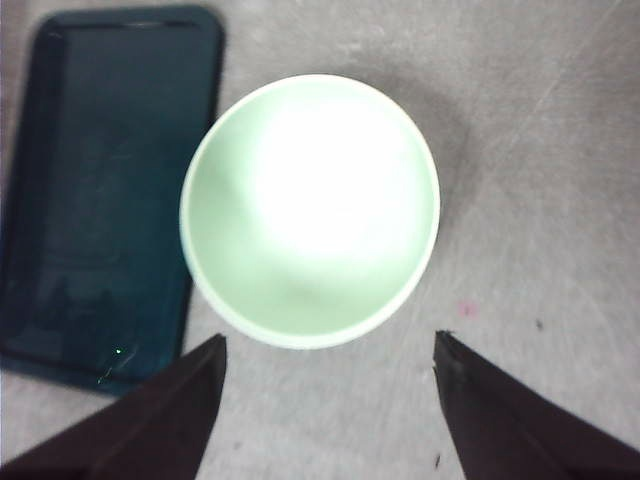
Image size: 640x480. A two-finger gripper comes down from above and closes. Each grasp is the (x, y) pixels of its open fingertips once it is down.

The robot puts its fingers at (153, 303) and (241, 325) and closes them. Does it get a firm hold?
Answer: No

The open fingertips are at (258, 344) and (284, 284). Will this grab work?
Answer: Yes

